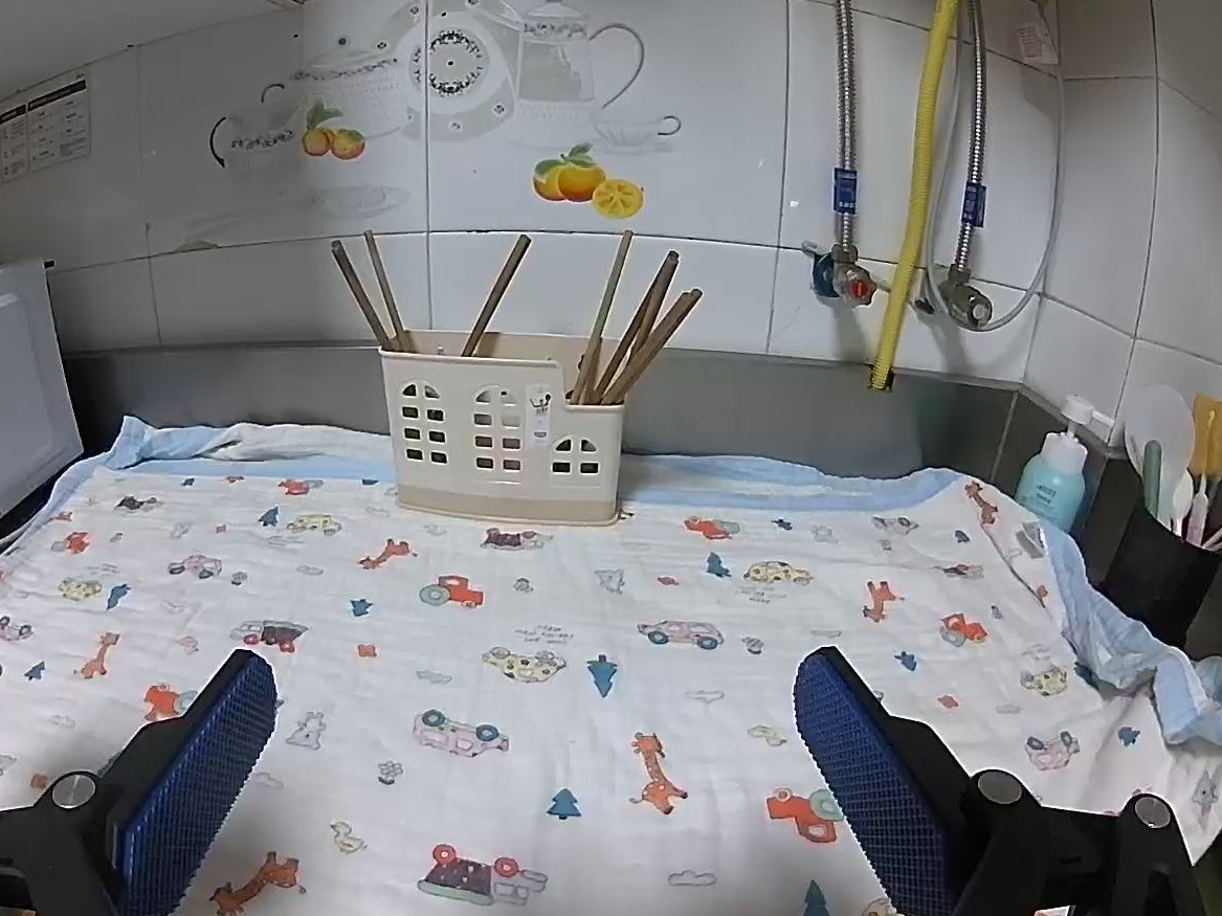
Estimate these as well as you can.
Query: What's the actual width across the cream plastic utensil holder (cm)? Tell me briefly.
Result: Close to 18.8 cm.
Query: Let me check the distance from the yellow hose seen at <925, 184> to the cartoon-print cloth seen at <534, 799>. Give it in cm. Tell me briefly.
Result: Somewhere around 58.4 cm.
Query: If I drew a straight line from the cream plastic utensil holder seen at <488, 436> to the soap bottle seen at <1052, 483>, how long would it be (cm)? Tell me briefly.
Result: Close to 50.6 cm.
